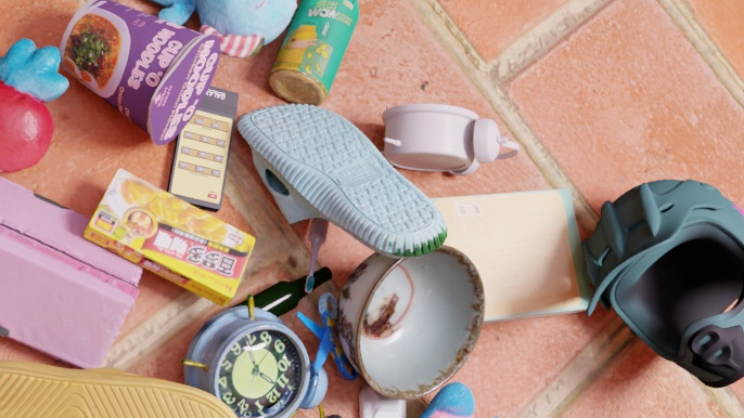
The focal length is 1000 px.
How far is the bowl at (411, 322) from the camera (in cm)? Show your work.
Edge pixels: (411, 257), (411, 399)
Actual span across the view ~ 14.4 cm
Span in the image = 399 - 257 = 142 px
Distance = focal length * actual span / span in the image = 1000 * 14.4 / 142 = 101.4 cm
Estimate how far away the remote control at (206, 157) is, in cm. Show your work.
Edge pixels: (212, 87), (193, 204)
Actual span across the view ~ 12.4 cm
Span in the image = sqrt((212 - 193)**2 + (204 - 87)**2) = 119 px
Distance = focal length * actual span / span in the image = 1000 * 12.4 / 119 = 104.2 cm
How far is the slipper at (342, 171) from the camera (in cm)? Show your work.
Edge pixels: (256, 109), (408, 257)
Actual span across the view ~ 21.4 cm
Span in the image = sqrt((408 - 256)**2 + (257 - 109)**2) = 212 px
Distance = focal length * actual span / span in the image = 1000 * 21.4 / 212 = 100.9 cm
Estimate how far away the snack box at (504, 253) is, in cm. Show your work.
Edge pixels: (444, 243), (578, 229)
Actual span across the view ~ 15.1 cm
Span in the image = sqrt((578 - 444)**2 + (243 - 229)**2) = 135 px
Distance = focal length * actual span / span in the image = 1000 * 15.1 / 135 = 111.9 cm
